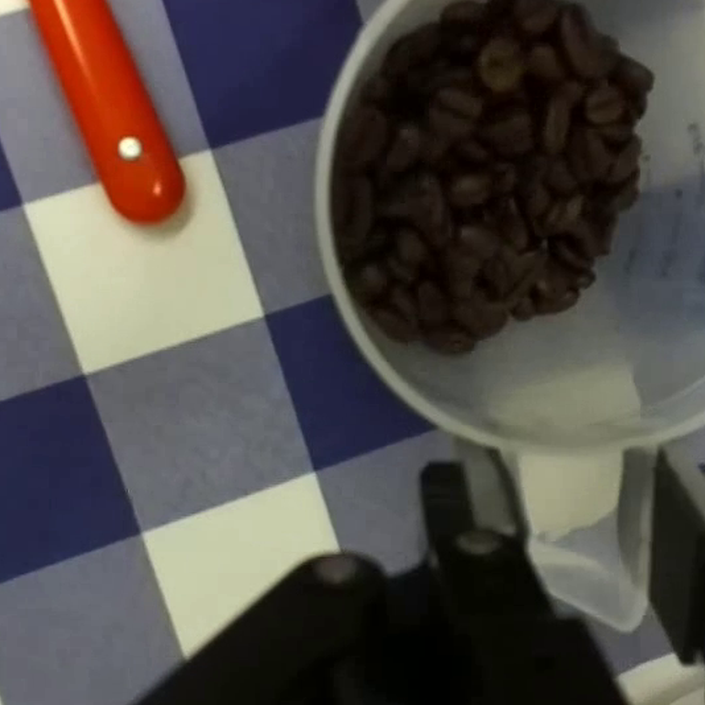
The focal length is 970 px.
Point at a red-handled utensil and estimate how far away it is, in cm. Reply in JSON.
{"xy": [97, 75], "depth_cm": 21.1}
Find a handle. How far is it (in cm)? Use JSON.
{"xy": [577, 499], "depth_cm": 26.0}
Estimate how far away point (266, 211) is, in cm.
23.4
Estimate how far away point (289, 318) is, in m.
0.238
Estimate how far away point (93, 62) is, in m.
0.211
